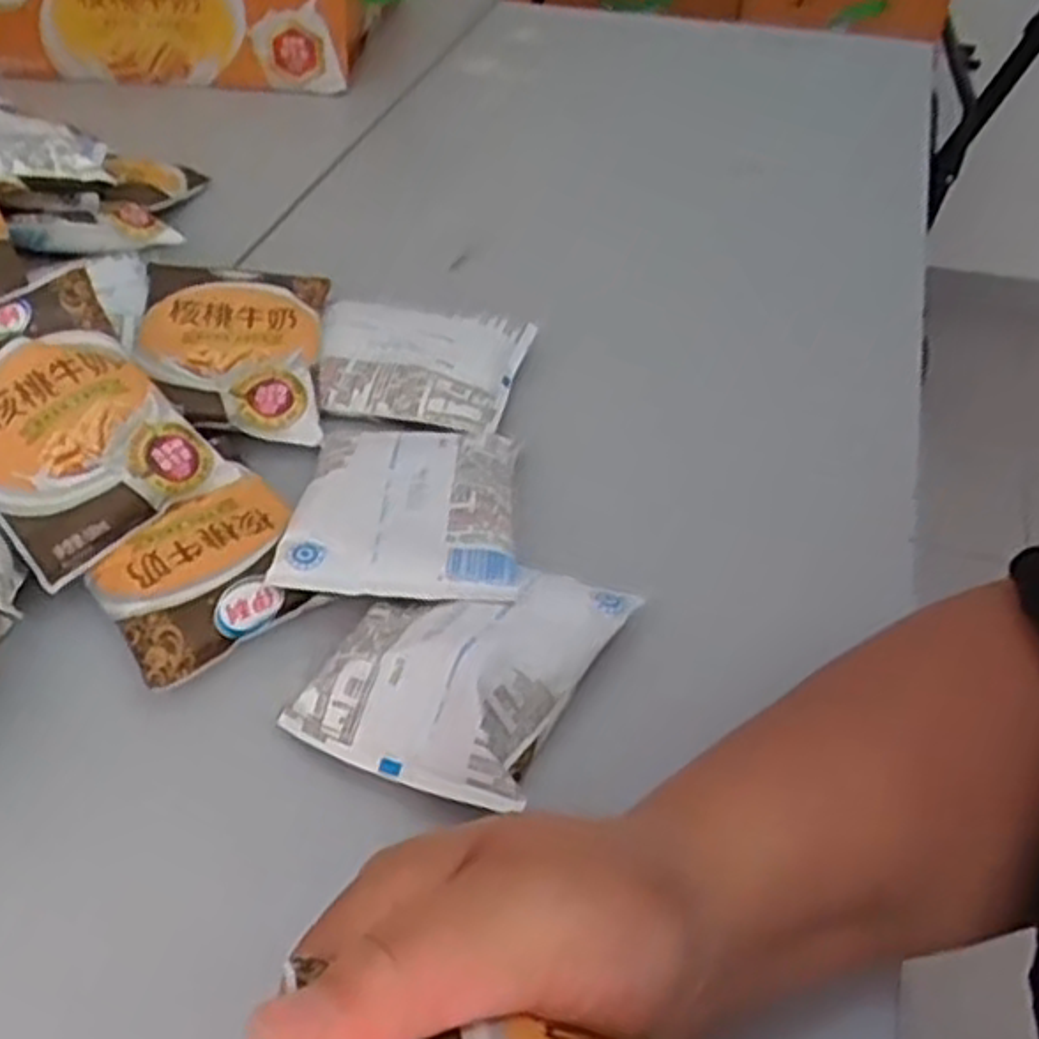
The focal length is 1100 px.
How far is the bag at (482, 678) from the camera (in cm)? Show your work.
Edges: (278, 724), (642, 603)
Actual size ≈ 14.5 cm
Size in the image = √((642 - 278)² + (724 - 603)²) = 384 px
Depth = focal length · actual size / size in the image = 1100 · 14.5 / 384 = 41.5 cm
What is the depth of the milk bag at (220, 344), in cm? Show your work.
Edges: (133, 348), (321, 348)
Actual size ≈ 9.7 cm
Size in the image = 321 - 133 = 188 px
Depth = focal length · actual size / size in the image = 1100 · 9.7 / 188 = 56.8 cm
